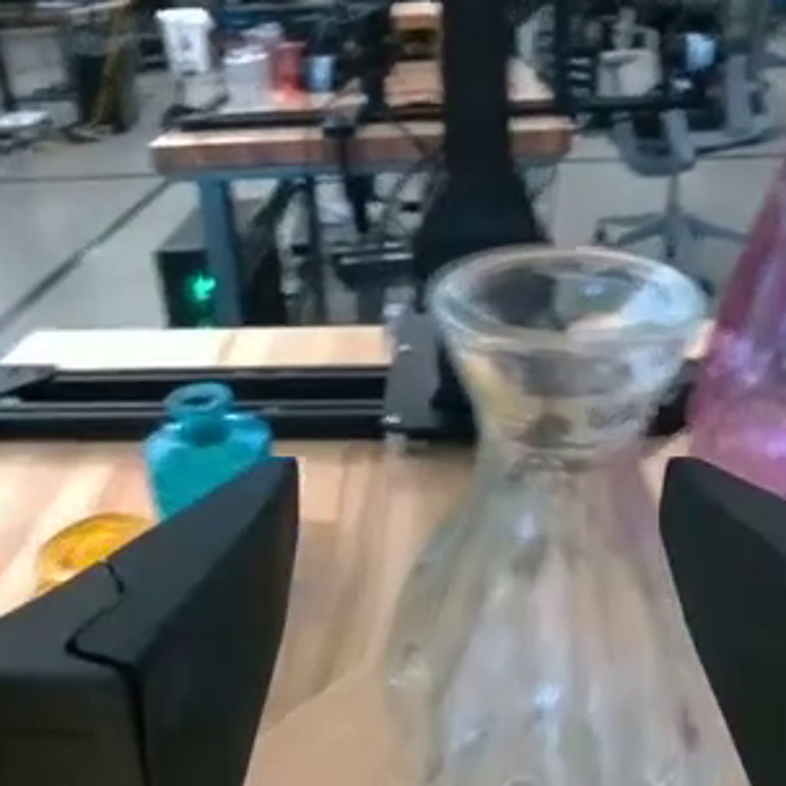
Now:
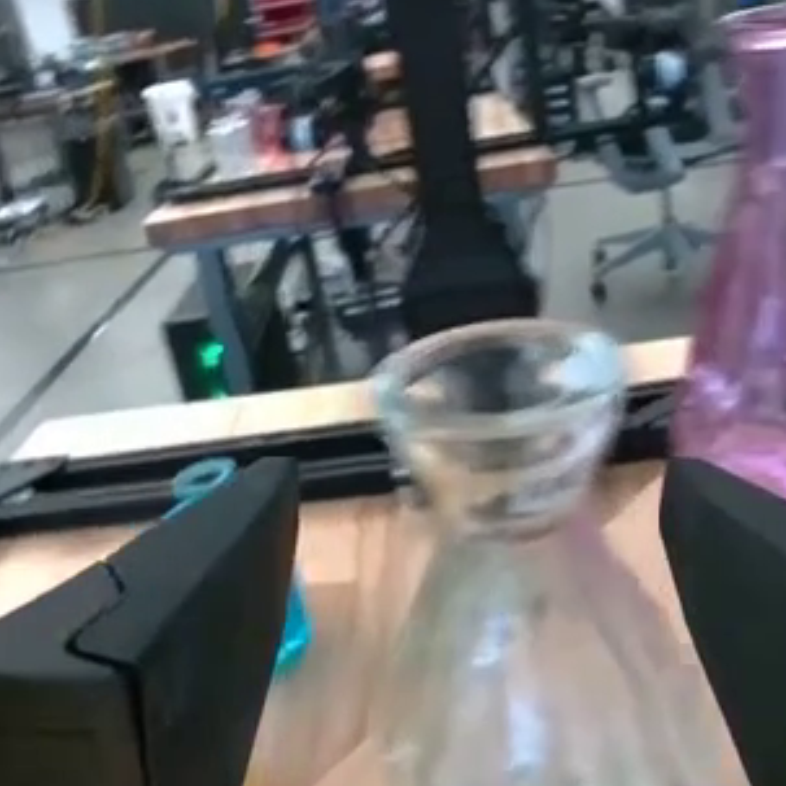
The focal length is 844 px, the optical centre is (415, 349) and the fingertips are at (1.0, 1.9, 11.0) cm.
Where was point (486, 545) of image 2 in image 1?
[528, 471]
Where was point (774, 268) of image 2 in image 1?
out of view
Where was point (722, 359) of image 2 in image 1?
[752, 333]
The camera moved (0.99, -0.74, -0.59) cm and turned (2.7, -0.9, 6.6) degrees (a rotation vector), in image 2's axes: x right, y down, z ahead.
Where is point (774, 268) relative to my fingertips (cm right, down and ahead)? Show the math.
Same point in image 1: out of view, so can't triangulate
Estimated depth ≈ 22.5 cm
Right of the camera = (x - centre x) × depth / focal length = (774 - 415) × 22.5 / 844 = 9.6 cm
Down from the camera = (y - centre y) × depth / focal length = (268 - 349) × 22.5 / 844 = -2.2 cm
Offset = (right, down, depth) - fingertips = (9.6, -2.2, 22.5) - (1.0, 1.9, 11.0) = (8.6, -4.1, 11.5) cm
Between the fingers? no
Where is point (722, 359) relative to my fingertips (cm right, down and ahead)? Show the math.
Same point in image 1: (752, 333)
Lens distortion: small
Without the rotation = (752, 333) rotated by (-2.7, 0.9, -6.6) degrees = (765, 333)
Shift in x = 765 - 722 = 43 px
Pixels from centre = 765 - 415 = 350 px
Depth = (focal length × move right - pixels from centre × move ahead) / shift = (844 × 0.99 - 350 × (-0.59)) / 43 = (835.56 - (-206.5)) / 43 = 1042.06 / 43 = 24.2 cm
Right of the camera = (x - centre x) × depth / focal length = (722 - 415) × 24.2 / 844 = 8.8 cm
Down from the camera = (y - centre y) × depth / focal length = (359 - 349) × 24.2 / 844 = 0.3 cm
Offset = (right, down, depth) - fingertips = (8.8, 0.3, 24.2) - (1.0, 1.9, 11.0) = (7.8, -1.6, 13.2) cm
Between the fingers? no
